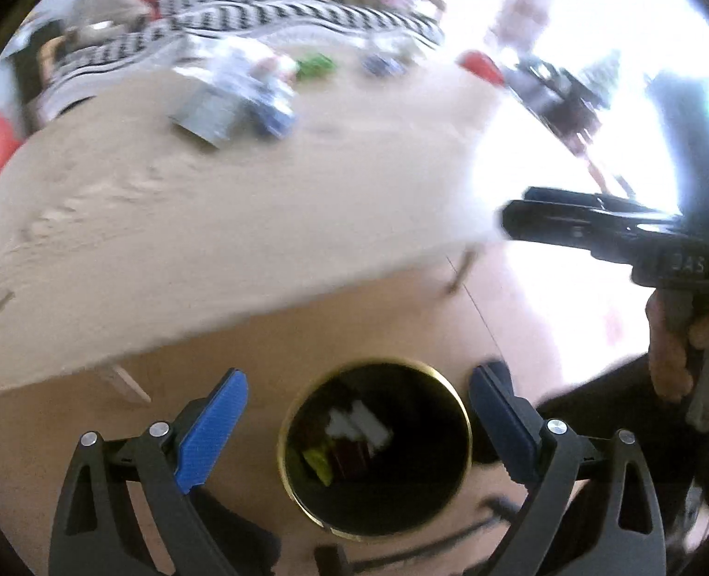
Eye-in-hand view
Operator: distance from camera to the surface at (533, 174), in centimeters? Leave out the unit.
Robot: 31.6
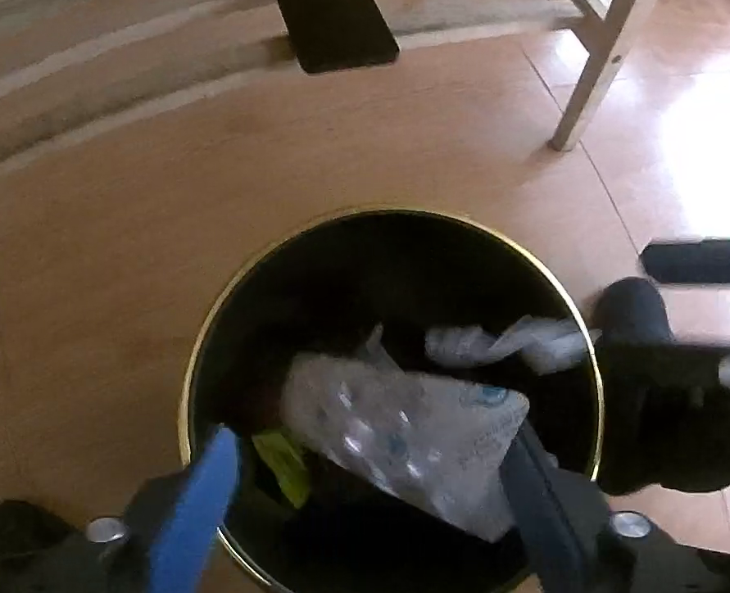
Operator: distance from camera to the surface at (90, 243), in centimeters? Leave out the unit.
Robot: 50.3
